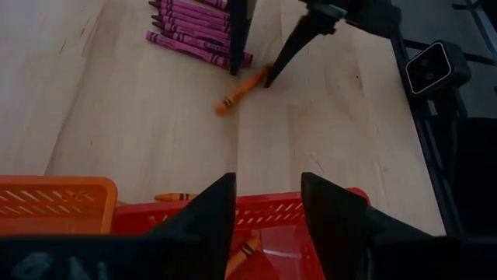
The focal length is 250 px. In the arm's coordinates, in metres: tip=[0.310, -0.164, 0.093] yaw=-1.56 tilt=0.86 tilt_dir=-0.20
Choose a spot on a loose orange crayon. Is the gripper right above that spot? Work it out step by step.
Loose orange crayon: pixel (243, 92)
Going straight down, the gripper lands at: (245, 213)
Error right in the image: about 0.003 m
Error up in the image: about 0.120 m
Image right, in the arm's axes = (cos(yaw), sin(yaw)) = (cos(-1.56), sin(-1.56)) = (0.011, -1.000)
Image up, in the arm's axes = (-sin(yaw), cos(yaw)) = (1.000, 0.011)
Move = error right * image right + error up * image up = 0.003 * (0.011, -1.000) + 0.120 * (1.000, 0.011) = (0.120, -0.002) m
Target = tip + move = (0.310, -0.164) + (0.120, -0.002) = (0.430, -0.166) m
Length of the move = sqrt(0.120^2 + (-0.002)^2) = 0.120 m
Lined up (within 0.02 m)? 0.120 >= 0.02, so no
